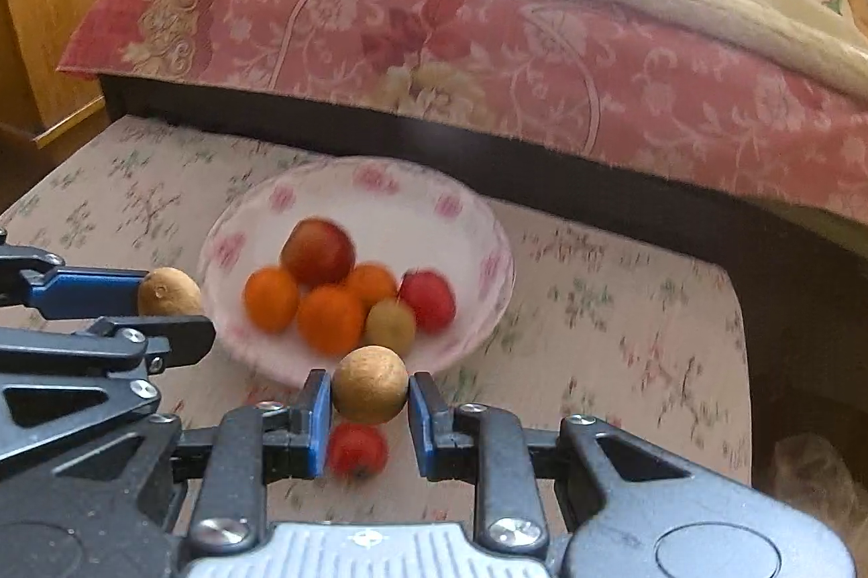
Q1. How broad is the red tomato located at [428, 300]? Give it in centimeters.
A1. That'd be about 2.4 cm.

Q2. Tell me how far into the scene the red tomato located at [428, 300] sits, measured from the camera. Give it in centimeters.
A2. Around 26.0 cm.

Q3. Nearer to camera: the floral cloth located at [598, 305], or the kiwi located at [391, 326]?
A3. the kiwi

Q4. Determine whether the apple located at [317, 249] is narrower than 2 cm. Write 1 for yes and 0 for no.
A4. 0

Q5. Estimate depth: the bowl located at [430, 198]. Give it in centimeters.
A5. 33.0 cm, roughly.

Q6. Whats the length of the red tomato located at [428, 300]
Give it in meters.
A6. I'd guess 0.036 m.

